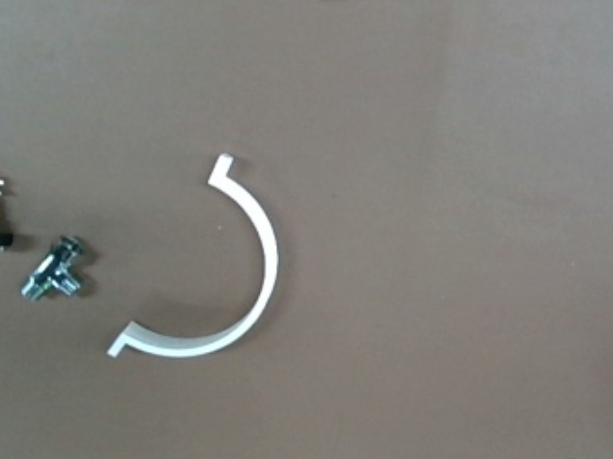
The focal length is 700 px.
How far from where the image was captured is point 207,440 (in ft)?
2.132

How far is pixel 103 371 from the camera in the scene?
64.6 centimetres

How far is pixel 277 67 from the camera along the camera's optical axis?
588 mm

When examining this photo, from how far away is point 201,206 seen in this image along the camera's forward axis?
0.614 m

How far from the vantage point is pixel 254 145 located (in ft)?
1.972

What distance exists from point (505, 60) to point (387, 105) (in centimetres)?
10.6

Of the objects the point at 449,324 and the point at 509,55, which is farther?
the point at 449,324

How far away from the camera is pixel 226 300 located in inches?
24.66

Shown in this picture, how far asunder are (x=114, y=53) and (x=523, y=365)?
0.442 metres

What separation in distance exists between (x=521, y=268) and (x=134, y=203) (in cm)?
33.7

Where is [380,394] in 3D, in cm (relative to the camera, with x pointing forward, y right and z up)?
(63.0, 6.7, -14.9)

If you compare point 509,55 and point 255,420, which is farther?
point 255,420

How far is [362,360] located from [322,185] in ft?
0.525

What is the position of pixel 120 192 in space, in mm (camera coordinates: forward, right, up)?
(617, -154, 32)

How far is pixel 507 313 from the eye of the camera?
1.993ft

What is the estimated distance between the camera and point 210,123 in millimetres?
601

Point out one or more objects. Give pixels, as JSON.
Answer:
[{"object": "white C-shaped ring", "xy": [268, 262]}]
